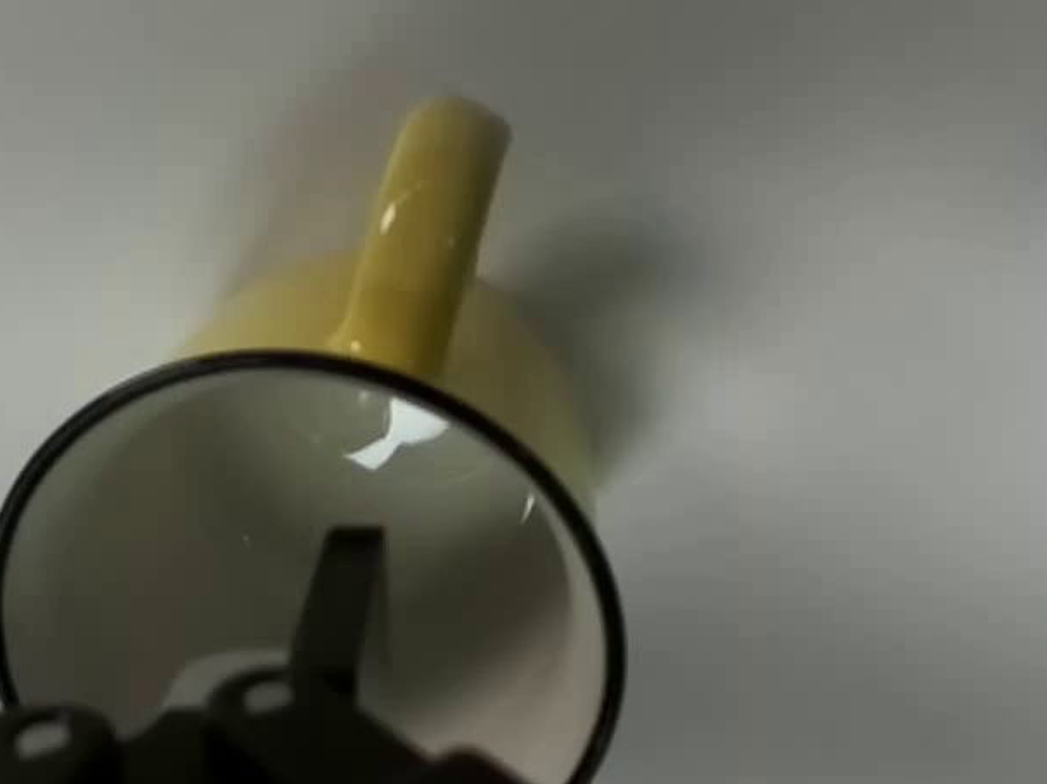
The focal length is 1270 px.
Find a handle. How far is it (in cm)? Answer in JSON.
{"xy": [456, 135], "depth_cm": 18.7}
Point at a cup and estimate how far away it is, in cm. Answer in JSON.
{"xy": [239, 478], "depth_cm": 26.4}
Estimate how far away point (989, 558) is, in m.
0.27
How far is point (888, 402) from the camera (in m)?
0.25
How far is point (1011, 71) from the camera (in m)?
0.23
